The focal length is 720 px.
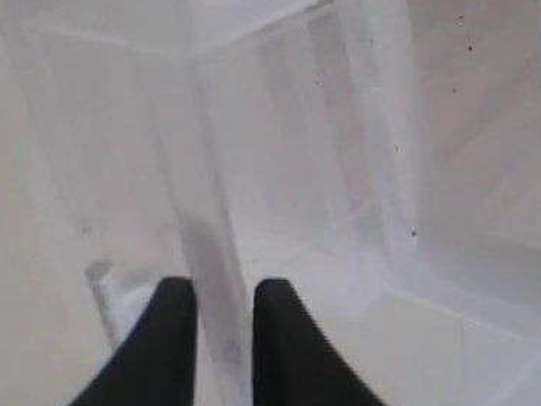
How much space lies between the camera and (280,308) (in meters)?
0.106

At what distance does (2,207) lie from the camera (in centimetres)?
31.6

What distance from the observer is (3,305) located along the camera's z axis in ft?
1.072

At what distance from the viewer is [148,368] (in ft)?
0.291

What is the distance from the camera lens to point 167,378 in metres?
0.088

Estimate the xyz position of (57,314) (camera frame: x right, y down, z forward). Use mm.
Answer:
(-102, 53, 350)

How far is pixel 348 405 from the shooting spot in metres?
0.083

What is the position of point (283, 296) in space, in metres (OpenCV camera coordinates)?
(0.002, 0.014, 0.111)

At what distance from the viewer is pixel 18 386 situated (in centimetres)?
34.1

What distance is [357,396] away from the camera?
0.278 feet

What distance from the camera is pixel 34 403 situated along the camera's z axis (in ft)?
1.147
